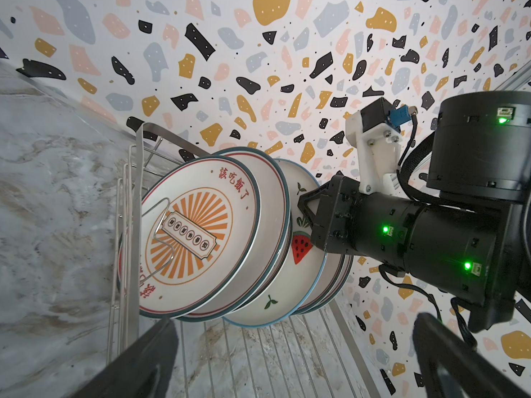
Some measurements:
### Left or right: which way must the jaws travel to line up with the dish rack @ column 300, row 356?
Confirmed: right.

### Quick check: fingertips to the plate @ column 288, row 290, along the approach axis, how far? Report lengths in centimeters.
Estimated 13.7 centimeters.

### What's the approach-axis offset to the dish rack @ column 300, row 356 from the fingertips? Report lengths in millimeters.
200 millimeters from the fingertips.

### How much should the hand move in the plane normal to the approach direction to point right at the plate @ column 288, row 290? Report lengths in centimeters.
You'd move 0.5 centimeters left and 12.6 centimeters down.

